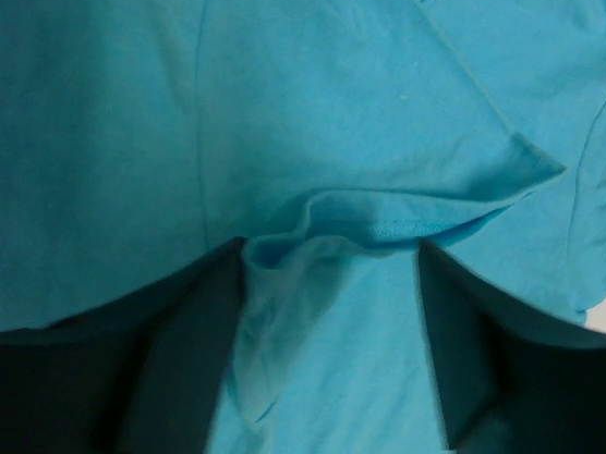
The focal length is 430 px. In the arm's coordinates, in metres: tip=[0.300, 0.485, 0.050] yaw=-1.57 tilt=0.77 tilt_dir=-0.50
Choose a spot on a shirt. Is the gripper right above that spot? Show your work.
Shirt: at (360, 219)
Where the gripper would land: (314, 233)
Offset right in the picture ≈ 0.022 m
Offset up in the picture ≈ 0.002 m
Picture right, in the arm's axes = (cos(yaw), sin(yaw)) = (cos(-1.57), sin(-1.57)) = (0.001, -1.000)
Picture up, in the arm's axes = (-sin(yaw), cos(yaw)) = (1.000, 0.001)
Move = offset right × picture right + offset up × picture up = 0.022 × (0.001, -1.000) + 0.002 × (1.000, 0.001) = (0.002, -0.022) m
New position = tip + move = (0.300, 0.485) + (0.002, -0.022) = (0.302, 0.463) m
Length of the move = √(0.002² + (-0.022)²) = 0.022 m
Lined up (within 0.02 m)? 0.022 ≥ 0.02, so no
